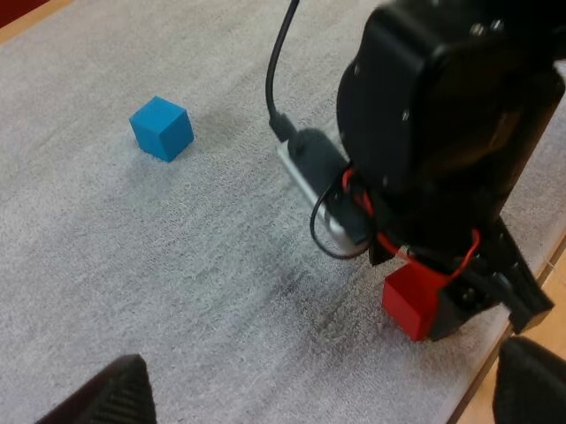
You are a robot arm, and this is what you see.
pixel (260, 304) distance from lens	43 cm
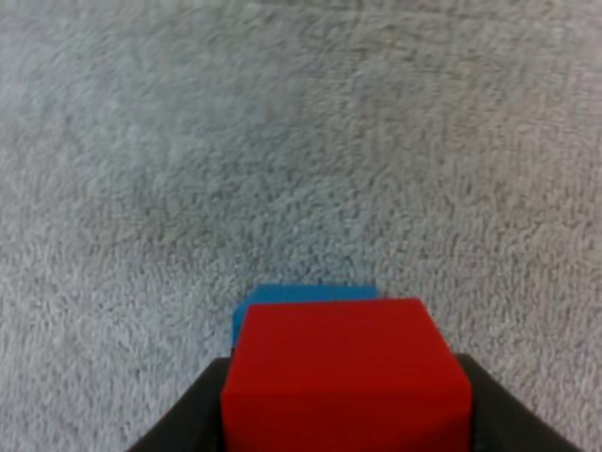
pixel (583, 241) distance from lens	19 cm
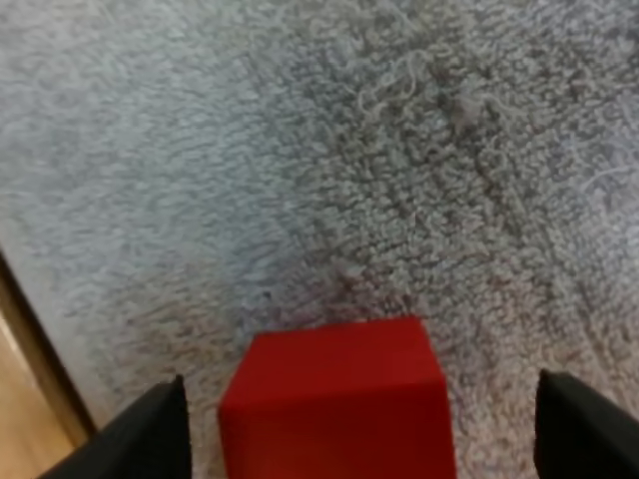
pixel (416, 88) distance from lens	13 cm
